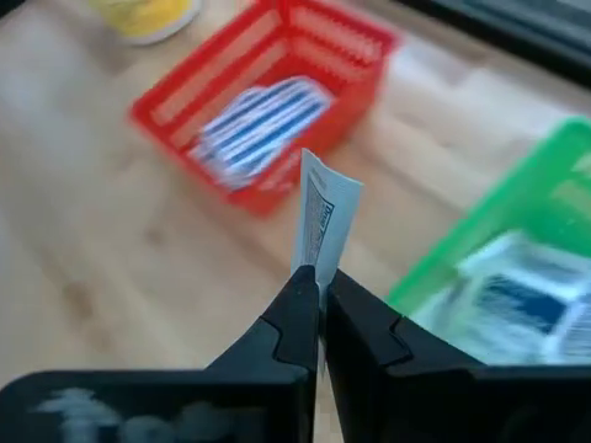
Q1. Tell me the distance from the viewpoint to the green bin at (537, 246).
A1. 21.9 centimeters

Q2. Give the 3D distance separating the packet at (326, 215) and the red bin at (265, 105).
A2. 20.5 centimeters

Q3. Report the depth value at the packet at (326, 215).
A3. 12.1 centimeters

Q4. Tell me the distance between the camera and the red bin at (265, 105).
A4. 30.4 centimeters

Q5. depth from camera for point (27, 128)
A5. 35.7 centimeters

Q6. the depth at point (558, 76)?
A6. 28.3 centimeters

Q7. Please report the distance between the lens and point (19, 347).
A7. 26.6 centimeters

